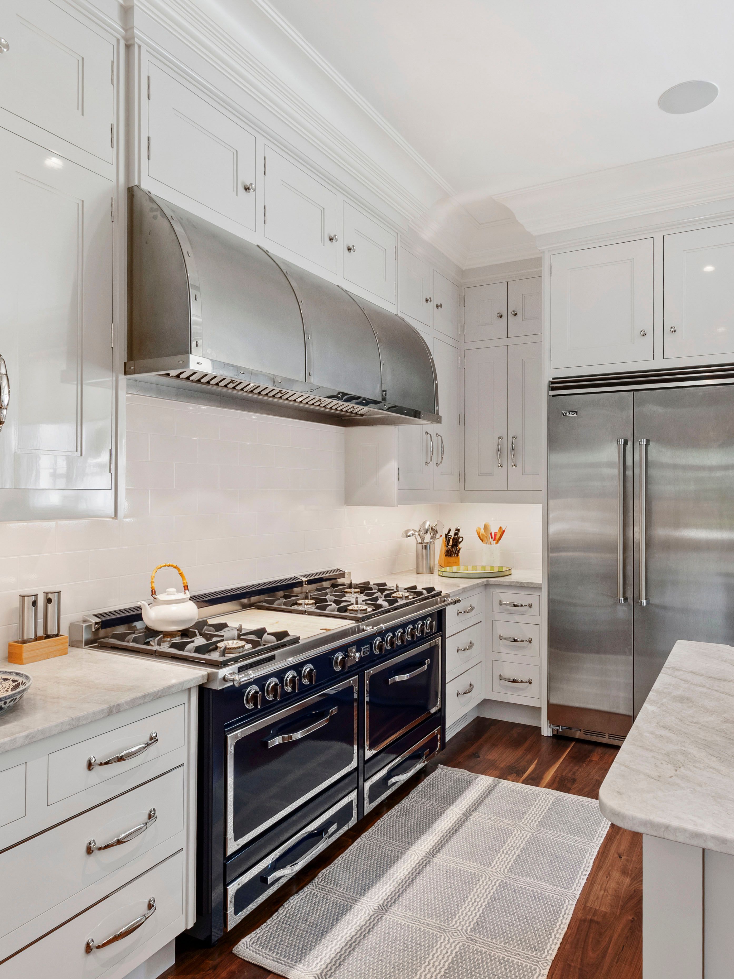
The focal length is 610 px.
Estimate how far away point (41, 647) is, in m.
1.929
